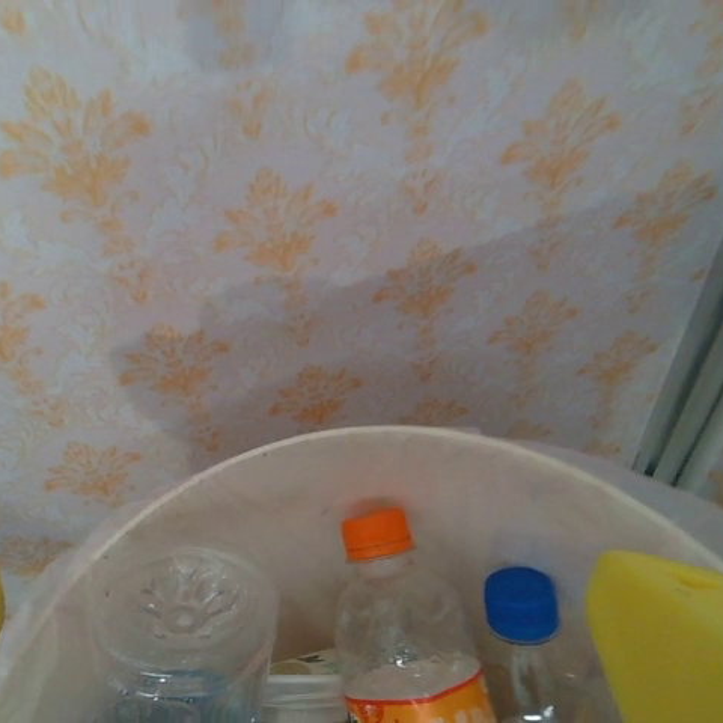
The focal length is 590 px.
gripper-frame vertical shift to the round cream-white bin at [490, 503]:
9 centimeters down.
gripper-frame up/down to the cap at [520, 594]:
13 centimeters down.
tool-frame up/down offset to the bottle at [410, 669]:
14 centimeters down.
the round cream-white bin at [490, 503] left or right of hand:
Right.
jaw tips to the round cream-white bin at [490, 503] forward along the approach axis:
13 centimeters.
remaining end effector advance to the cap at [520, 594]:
11 centimeters.
